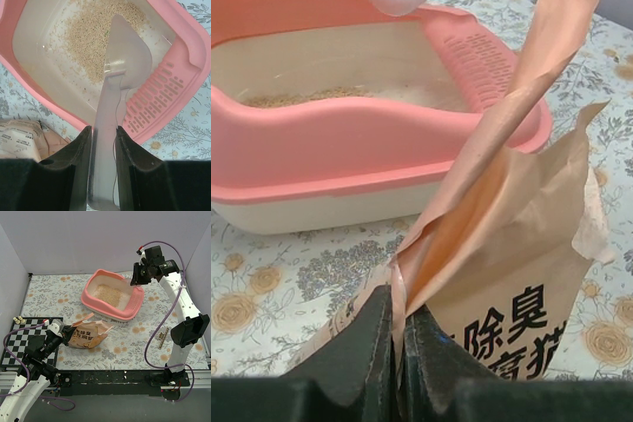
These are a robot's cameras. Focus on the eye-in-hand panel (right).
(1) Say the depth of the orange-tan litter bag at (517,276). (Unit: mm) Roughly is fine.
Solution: The scene depth at the orange-tan litter bag at (517,276) is 169 millimeters.
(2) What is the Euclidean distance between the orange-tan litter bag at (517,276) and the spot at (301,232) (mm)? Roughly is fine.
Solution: As the crow flies, the orange-tan litter bag at (517,276) to the spot at (301,232) is 330 millimeters.
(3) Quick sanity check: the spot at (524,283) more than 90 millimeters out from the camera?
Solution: yes
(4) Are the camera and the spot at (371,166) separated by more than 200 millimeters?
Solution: yes
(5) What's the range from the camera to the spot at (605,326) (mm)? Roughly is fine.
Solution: Looking through the camera, the spot at (605,326) is about 403 millimeters away.
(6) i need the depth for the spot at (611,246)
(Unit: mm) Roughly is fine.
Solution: The photo places the spot at (611,246) at a depth of 464 millimeters.
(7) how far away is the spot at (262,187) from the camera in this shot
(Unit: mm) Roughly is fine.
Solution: Measured from the camera, the spot at (262,187) is 380 millimeters away.
